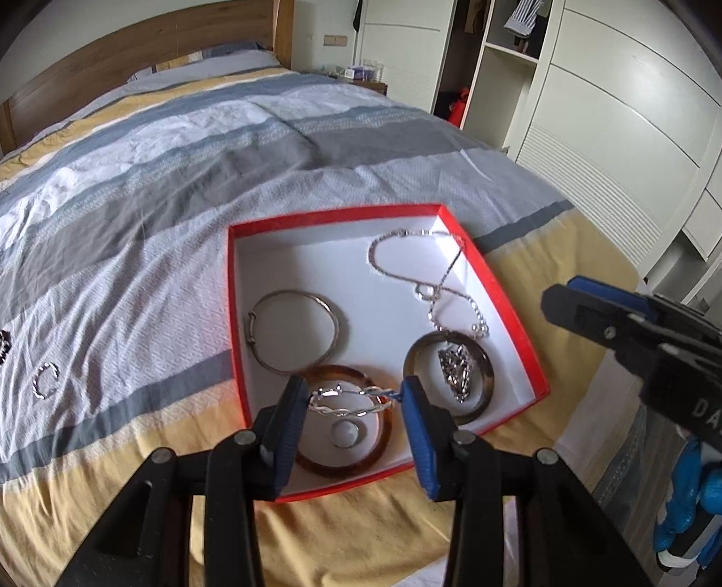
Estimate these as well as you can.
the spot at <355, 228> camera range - 27 centimetres.
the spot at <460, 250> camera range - 26 centimetres.
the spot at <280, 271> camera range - 24 centimetres.
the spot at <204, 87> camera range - 81 centimetres.
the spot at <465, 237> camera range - 25 centimetres.
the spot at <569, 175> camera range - 85 centimetres.
